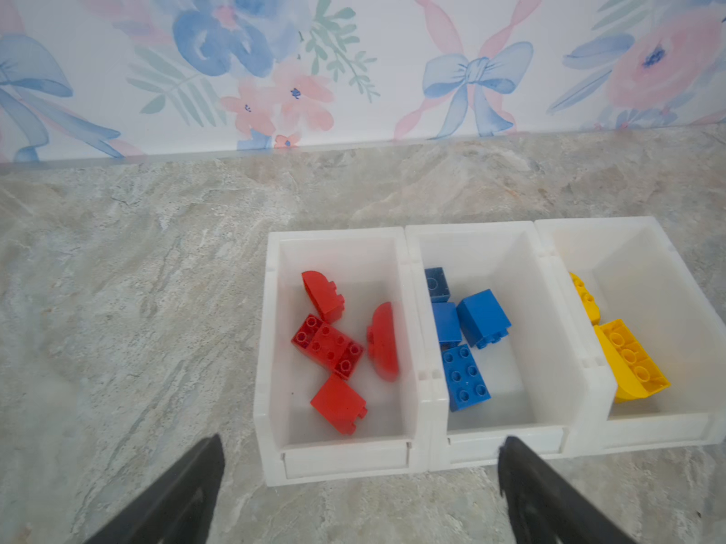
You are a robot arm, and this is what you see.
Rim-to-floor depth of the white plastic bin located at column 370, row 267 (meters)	0.079
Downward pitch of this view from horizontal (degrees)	59
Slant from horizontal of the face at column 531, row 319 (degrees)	87
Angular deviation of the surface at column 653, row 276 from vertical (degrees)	2
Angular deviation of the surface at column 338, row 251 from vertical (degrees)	1
